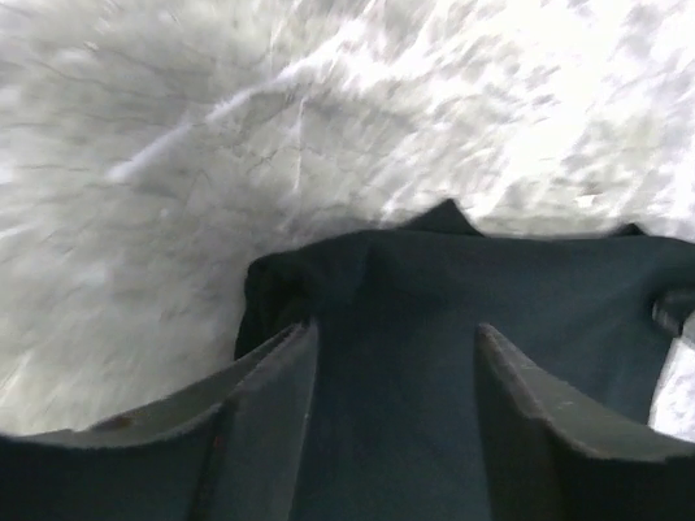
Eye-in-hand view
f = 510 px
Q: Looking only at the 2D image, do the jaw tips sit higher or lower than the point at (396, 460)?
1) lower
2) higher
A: 2
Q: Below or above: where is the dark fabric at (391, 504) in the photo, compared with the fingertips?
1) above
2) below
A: 2
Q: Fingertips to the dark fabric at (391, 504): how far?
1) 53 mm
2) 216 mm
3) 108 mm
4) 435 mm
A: 3
